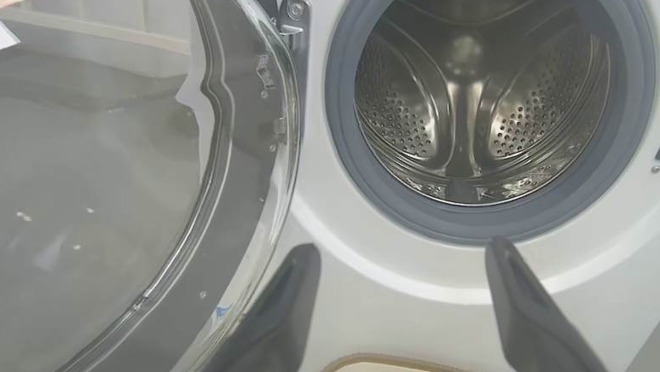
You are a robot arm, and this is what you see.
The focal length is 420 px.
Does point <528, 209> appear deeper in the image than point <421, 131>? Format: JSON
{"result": false}
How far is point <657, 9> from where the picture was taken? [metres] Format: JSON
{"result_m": 0.310}
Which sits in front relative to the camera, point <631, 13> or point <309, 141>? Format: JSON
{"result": "point <631, 13>"}
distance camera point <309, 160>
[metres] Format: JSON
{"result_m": 0.444}
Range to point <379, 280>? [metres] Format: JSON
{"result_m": 0.492}
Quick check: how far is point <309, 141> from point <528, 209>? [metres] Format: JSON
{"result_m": 0.249}
